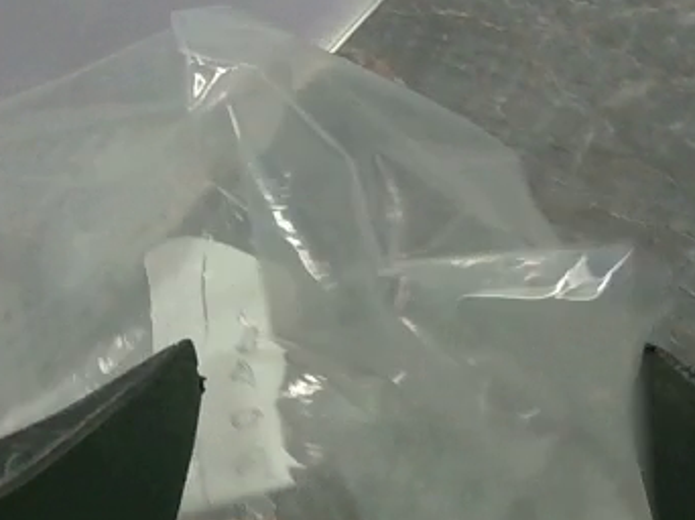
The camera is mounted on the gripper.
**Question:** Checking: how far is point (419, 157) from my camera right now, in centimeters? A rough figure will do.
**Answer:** Depth: 45 cm.

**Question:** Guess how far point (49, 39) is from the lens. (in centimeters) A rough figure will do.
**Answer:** Roughly 53 cm from the viewpoint.

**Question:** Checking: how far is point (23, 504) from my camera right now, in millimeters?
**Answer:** Close to 88 mm.

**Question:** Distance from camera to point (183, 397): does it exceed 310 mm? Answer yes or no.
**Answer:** no

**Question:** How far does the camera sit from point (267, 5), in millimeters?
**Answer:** 566 mm or so.

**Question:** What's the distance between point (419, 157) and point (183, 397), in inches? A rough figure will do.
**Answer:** roughly 13 in

